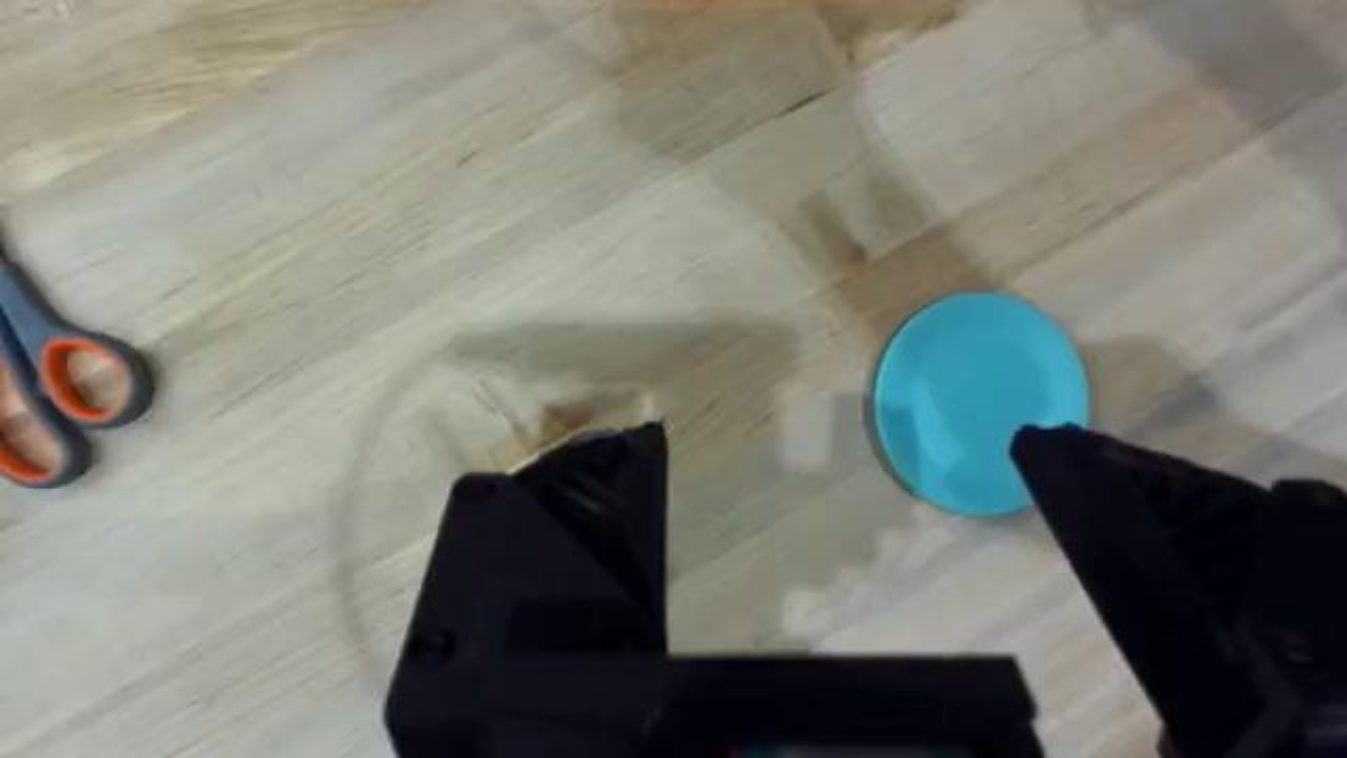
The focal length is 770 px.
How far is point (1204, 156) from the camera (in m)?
0.422
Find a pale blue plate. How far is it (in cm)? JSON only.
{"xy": [979, 375], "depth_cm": 40.1}
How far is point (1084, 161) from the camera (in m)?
0.416
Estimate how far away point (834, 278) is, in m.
0.401
